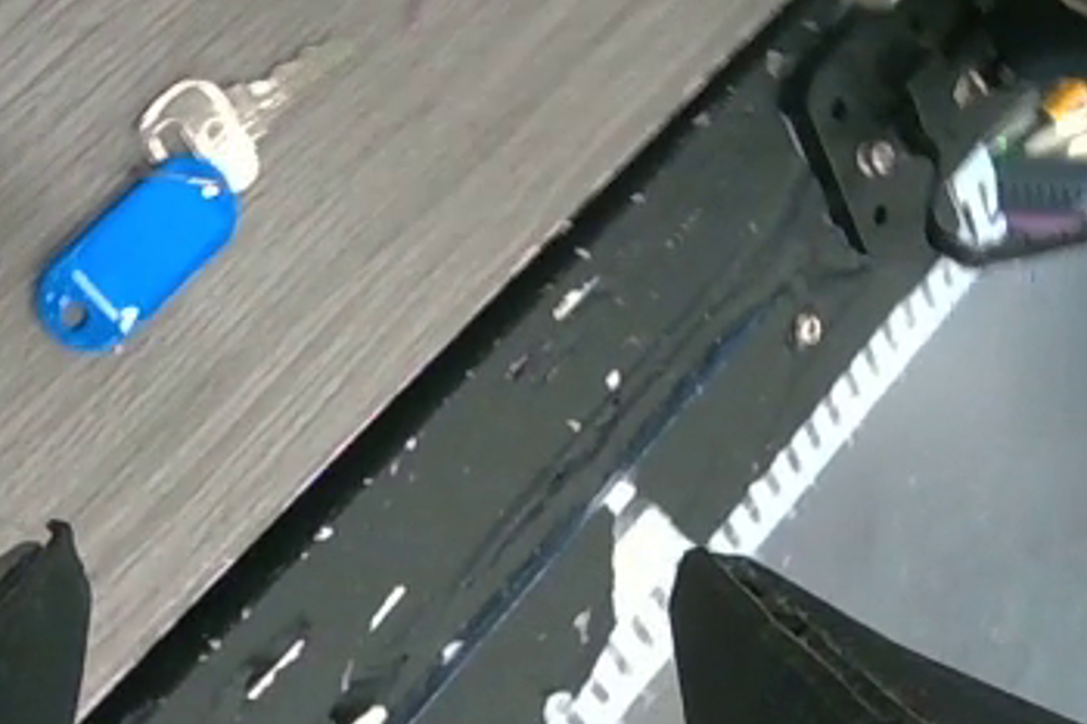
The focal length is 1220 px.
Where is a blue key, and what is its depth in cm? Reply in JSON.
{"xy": [172, 225], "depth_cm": 25.0}
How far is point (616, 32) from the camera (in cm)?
31.2
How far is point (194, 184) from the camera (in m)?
0.25
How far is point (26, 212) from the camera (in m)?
0.24
